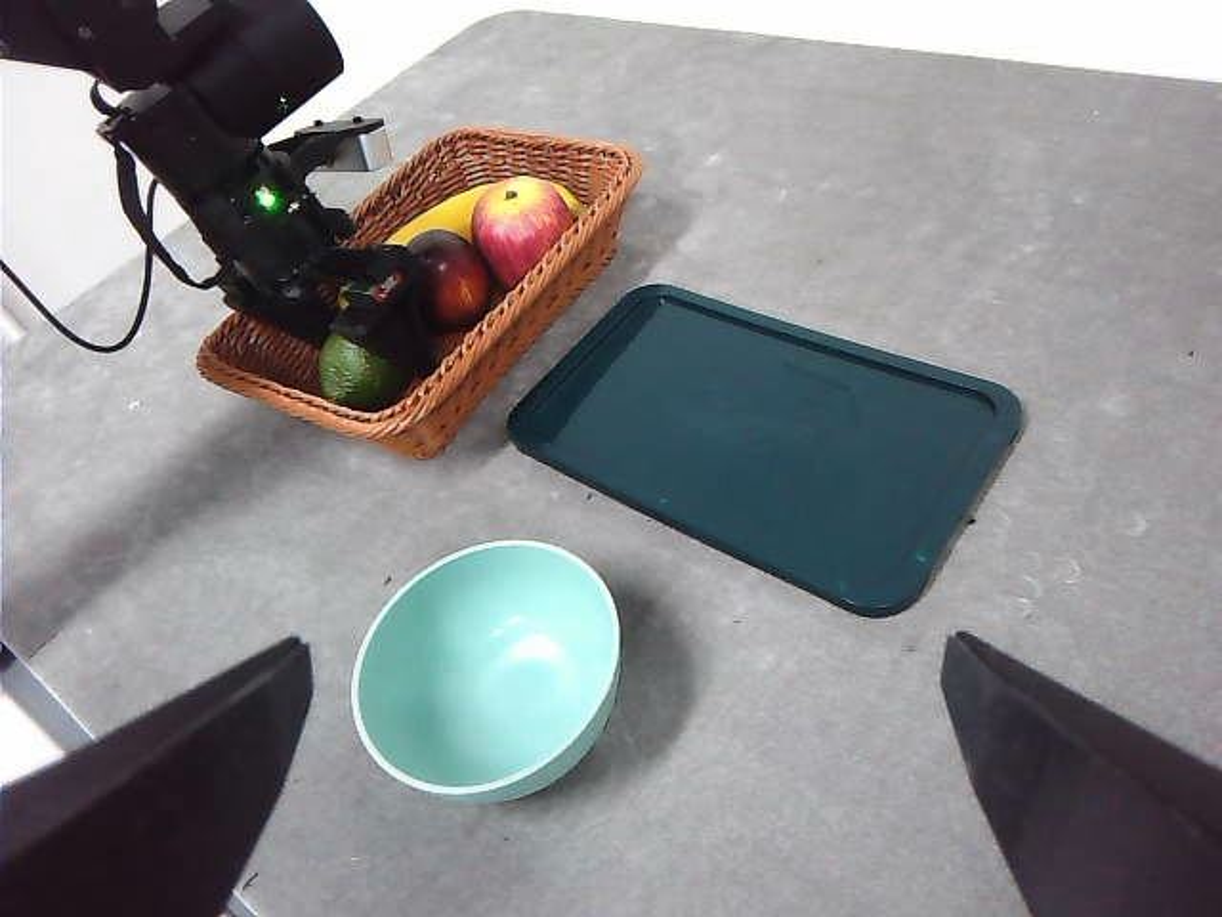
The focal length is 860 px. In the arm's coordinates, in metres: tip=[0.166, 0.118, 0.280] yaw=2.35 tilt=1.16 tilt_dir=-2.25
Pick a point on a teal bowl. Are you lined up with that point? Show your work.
Teal bowl: pixel (485, 677)
Going straight down, the gripper lands: below the image
Error right in the image: about -0.130 m
Error up in the image: about 0.153 m
Image right, in the arm's axes = (cos(yaw), sin(yaw)) = (cos(2.35), sin(2.35)) = (-0.703, 0.711)
Image up, in the arm's axes = (-sin(yaw), cos(yaw)) = (-0.711, -0.703)
Move = error right * image right + error up * image up = -0.130 * (-0.703, 0.711) + 0.153 * (-0.711, -0.703) = (-0.017, -0.200) m
New position = tip + move = (0.166, 0.118) + (-0.017, -0.200) = (0.149, -0.082) m
Distance to move = sqrt((-0.017)^2 + (-0.200)^2) = 0.201 m
Lined up (within 0.02 m)? 0.201 >= 0.02, so no
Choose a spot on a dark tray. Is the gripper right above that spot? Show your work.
Dark tray: pixel (829, 459)
Going straight down, the gripper lands: below the image
Error right in the image: about 0.053 m
Error up in the image: about 0.265 m
Image right, in the arm's axes = (cos(yaw), sin(yaw)) = (cos(2.35), sin(2.35)) = (-0.703, 0.711)
Image up, in the arm's axes = (-sin(yaw), cos(yaw)) = (-0.711, -0.703)
Move = error right * image right + error up * image up = 0.053 * (-0.703, 0.711) + 0.265 * (-0.711, -0.703) = (-0.226, -0.149) m
New position = tip + move = (0.166, 0.118) + (-0.226, -0.149) = (-0.060, -0.031) m
Distance to move = sqrt((-0.226)^2 + (-0.149)^2) = 0.271 m
Lined up (within 0.02 m)? 0.271 >= 0.02, so no
